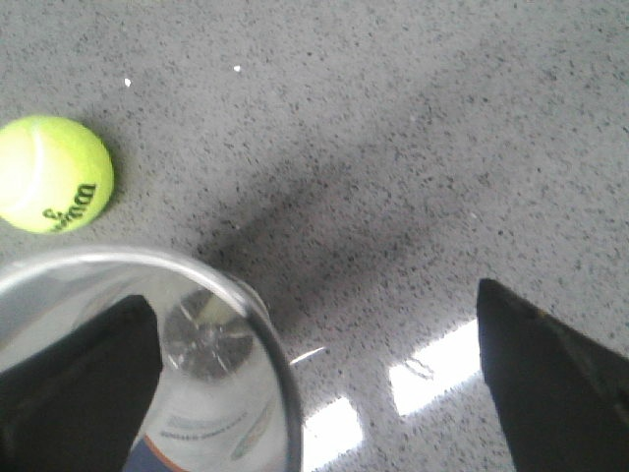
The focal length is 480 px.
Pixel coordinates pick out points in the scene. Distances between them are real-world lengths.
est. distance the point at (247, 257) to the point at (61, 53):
19.2 cm.
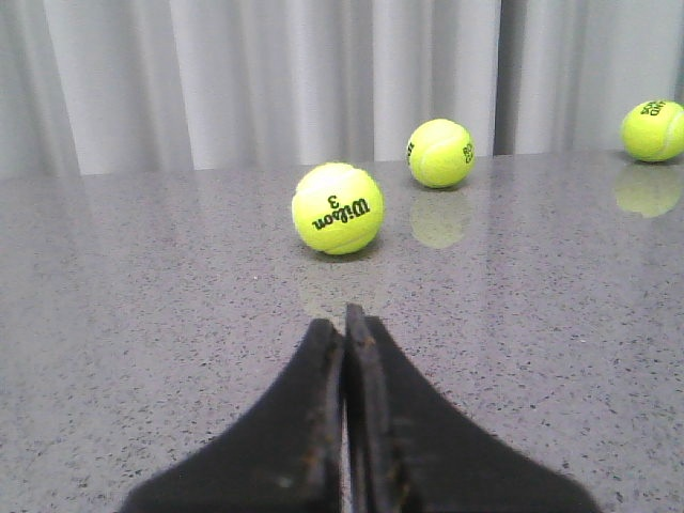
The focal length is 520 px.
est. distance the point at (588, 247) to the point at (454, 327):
15.4 cm.
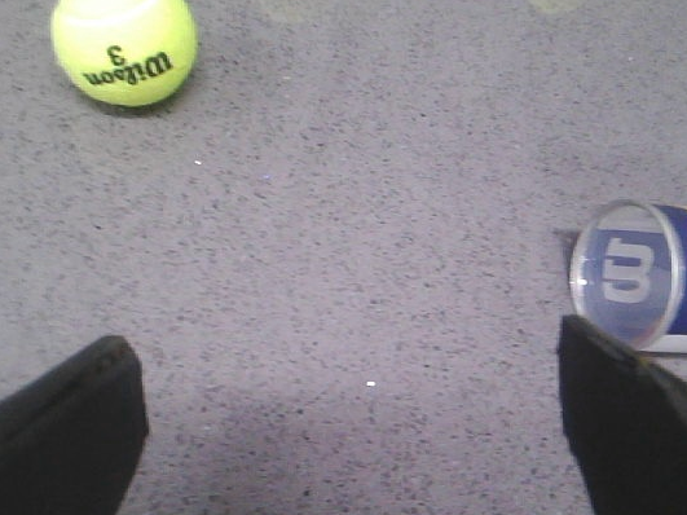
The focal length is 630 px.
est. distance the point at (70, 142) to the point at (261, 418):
17.0 cm.
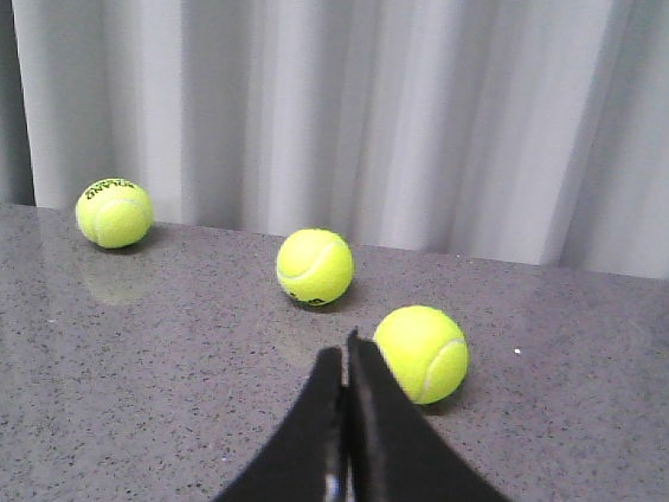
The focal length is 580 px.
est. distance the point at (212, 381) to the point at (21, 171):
40.3 cm.
